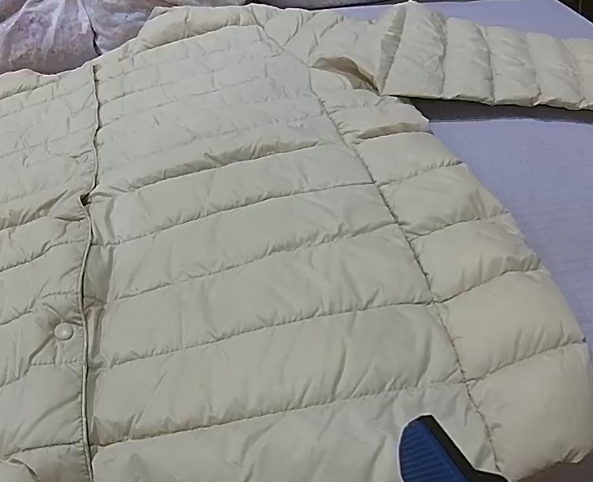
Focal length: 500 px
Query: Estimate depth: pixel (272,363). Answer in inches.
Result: 9 inches
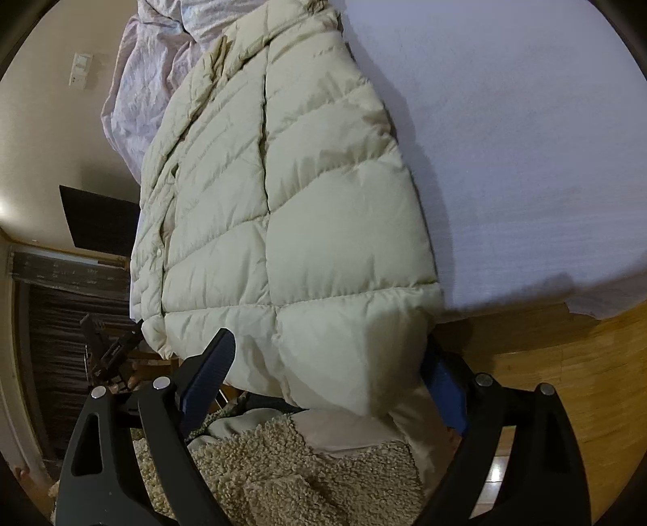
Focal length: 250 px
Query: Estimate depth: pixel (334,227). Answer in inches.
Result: 3 inches
